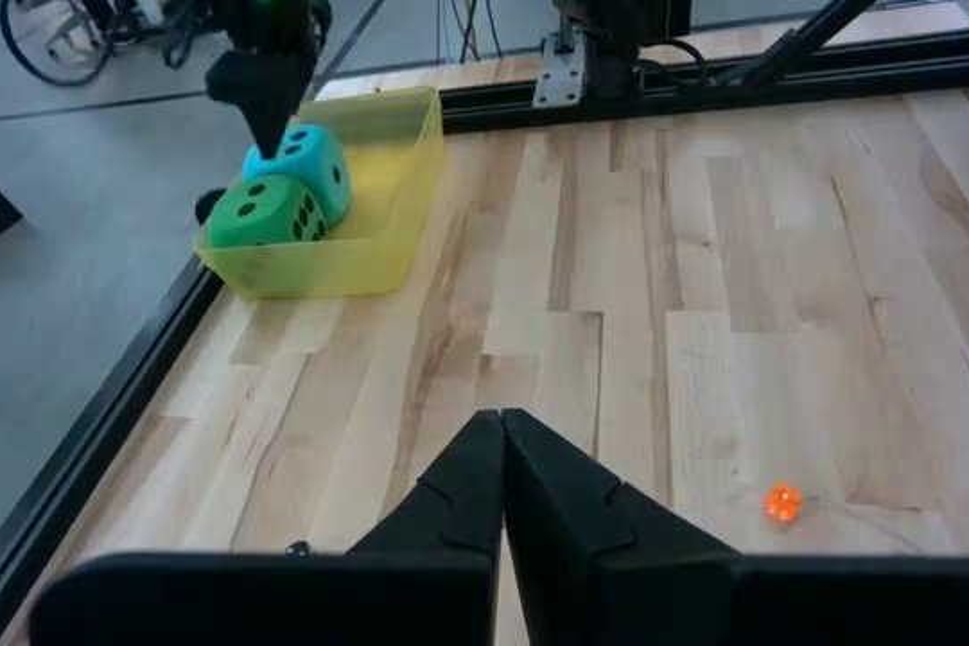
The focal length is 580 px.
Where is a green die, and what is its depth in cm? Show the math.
Pixel: (266, 212)
Opposite edges: (210, 215), (317, 205)
Span in the image = sqrt((317 - 210)**2 + (215 - 205)**2) = 107 px
True span ~ 9.2 cm
Depth = focal length * true span / span in the image = 580 * 9.2 / 107 = 49.9 cm
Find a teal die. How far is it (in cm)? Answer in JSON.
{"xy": [309, 160], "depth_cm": 52.8}
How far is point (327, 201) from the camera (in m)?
0.552
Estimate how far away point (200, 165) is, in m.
2.832
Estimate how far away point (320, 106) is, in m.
0.665
